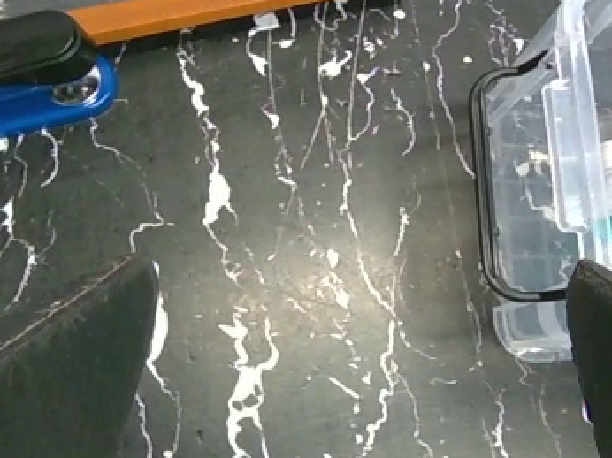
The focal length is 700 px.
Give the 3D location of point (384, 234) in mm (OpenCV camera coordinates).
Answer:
(43, 3, 373)

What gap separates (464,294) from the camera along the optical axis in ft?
1.217

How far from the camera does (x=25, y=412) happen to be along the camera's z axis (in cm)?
10.0

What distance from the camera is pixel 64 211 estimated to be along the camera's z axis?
0.357 metres

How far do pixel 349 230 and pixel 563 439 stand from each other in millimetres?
157

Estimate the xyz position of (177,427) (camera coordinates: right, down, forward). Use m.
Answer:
(-0.060, 0.094, 0.341)

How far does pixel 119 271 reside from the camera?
137 mm

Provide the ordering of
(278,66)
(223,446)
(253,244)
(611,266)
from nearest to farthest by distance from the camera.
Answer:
1. (611,266)
2. (223,446)
3. (253,244)
4. (278,66)

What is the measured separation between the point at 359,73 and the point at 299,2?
5.2 cm

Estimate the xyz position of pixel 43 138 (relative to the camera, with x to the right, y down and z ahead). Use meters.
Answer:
(-0.134, -0.046, 0.364)

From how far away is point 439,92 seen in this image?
39.6 centimetres

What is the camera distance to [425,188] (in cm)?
38.2

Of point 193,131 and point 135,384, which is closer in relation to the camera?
point 135,384

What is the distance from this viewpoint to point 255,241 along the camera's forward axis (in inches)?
14.35

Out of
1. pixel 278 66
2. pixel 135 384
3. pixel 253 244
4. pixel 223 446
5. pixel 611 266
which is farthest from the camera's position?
pixel 278 66

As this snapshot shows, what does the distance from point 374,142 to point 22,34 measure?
0.599 ft

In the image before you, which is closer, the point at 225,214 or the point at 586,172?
the point at 586,172

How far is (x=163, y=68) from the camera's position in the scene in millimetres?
379

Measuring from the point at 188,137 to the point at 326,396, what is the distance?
0.152 m

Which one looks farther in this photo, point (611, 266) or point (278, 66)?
point (278, 66)

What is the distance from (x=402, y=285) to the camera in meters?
0.368

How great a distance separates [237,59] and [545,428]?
0.259 metres

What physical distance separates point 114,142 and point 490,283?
208 millimetres
